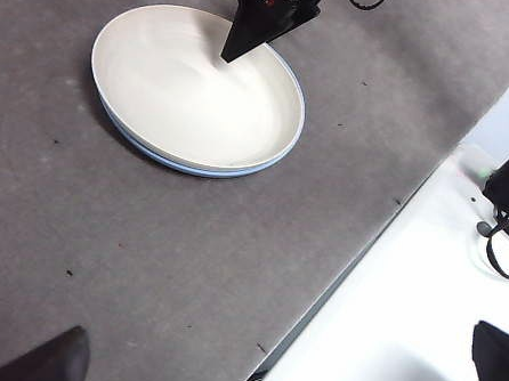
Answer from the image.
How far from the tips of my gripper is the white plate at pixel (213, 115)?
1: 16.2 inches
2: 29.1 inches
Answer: 1: 16.2 inches
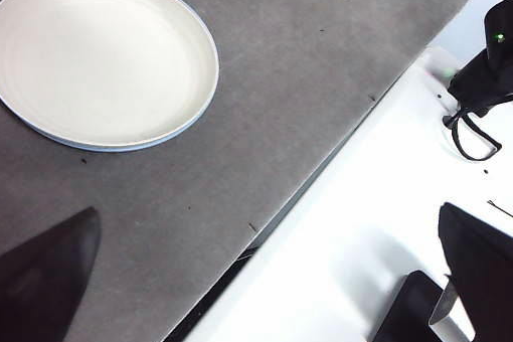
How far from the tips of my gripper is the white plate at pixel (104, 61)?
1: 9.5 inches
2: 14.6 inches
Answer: 2: 14.6 inches
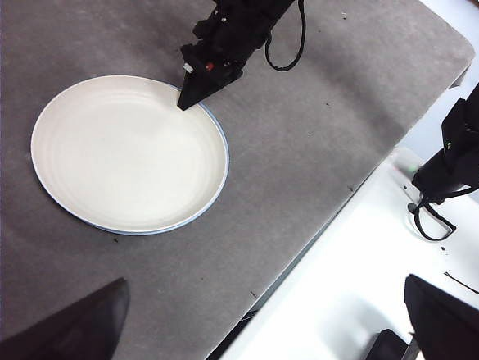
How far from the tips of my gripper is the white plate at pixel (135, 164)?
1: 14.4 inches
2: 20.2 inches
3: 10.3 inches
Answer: 1: 14.4 inches
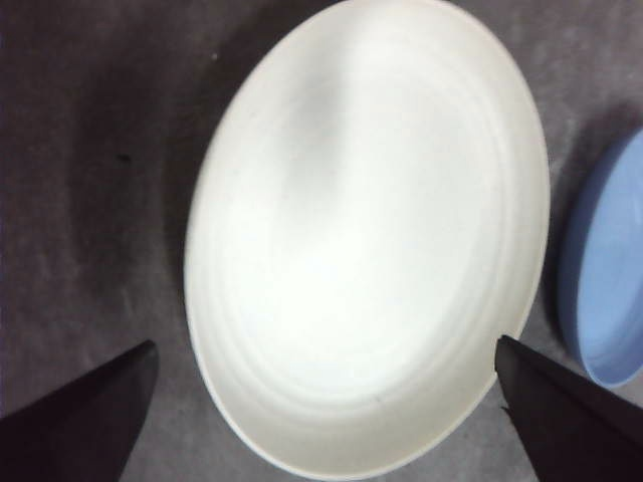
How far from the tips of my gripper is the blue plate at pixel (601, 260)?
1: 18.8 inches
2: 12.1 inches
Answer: 2: 12.1 inches
